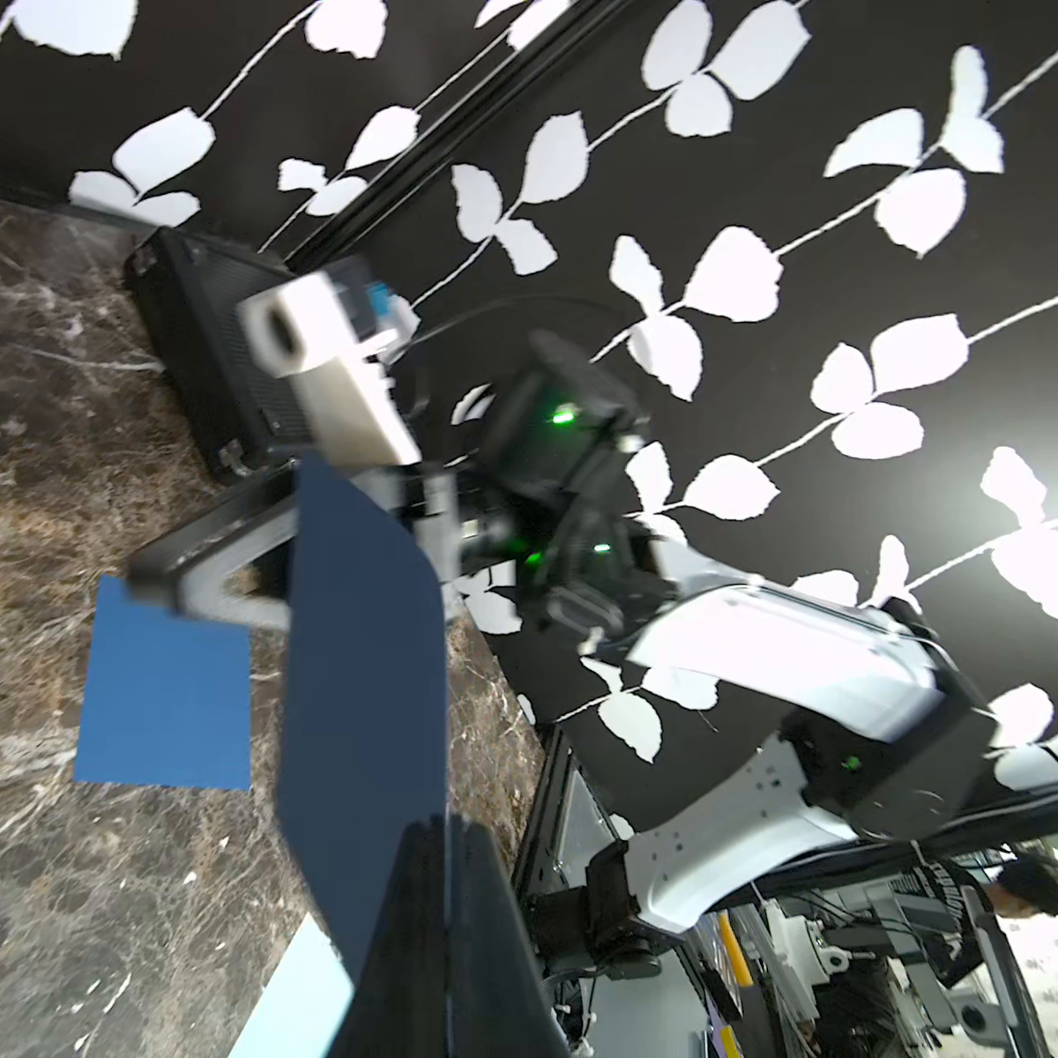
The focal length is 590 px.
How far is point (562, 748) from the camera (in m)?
0.869
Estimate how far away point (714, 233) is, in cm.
69.5
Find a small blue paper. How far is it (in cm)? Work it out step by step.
Position in the image: (163, 733)
Edges: (87, 678), (248, 689)
Size in the image = √((248 − 87)² + (689 − 678)²) = 161 px
True size ≈ 11.0 cm
Depth = focal length × true size / size in the image = 590 × 11.0 / 161 = 40.3 cm
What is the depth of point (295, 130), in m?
0.612
